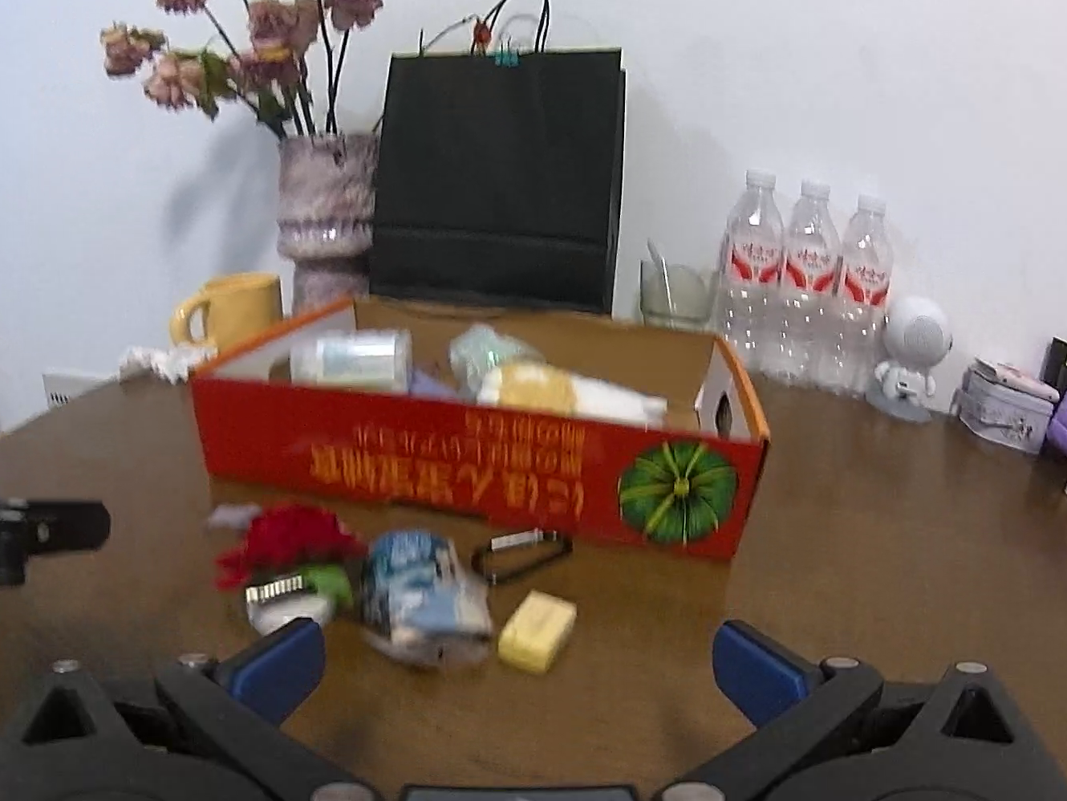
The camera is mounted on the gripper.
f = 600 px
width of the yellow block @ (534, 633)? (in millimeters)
24
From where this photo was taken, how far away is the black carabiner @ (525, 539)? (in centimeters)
31
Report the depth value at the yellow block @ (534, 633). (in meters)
0.23
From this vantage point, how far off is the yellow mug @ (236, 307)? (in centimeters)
57
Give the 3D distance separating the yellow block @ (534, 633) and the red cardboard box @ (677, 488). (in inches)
4
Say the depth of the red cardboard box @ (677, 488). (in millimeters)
287
